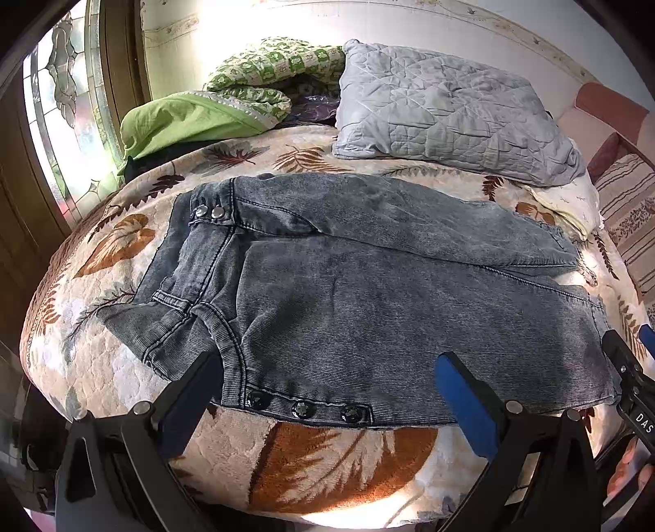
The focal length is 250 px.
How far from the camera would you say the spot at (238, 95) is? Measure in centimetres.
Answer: roughly 46 cm
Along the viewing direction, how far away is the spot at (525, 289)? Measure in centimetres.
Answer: roughly 24 cm
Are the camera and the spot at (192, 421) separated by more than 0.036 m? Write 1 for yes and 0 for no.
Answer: 1
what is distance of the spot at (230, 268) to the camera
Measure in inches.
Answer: roughly 9 in
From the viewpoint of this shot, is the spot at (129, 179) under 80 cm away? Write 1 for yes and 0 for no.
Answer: 1
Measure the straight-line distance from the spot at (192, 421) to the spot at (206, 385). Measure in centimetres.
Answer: roughly 2 cm
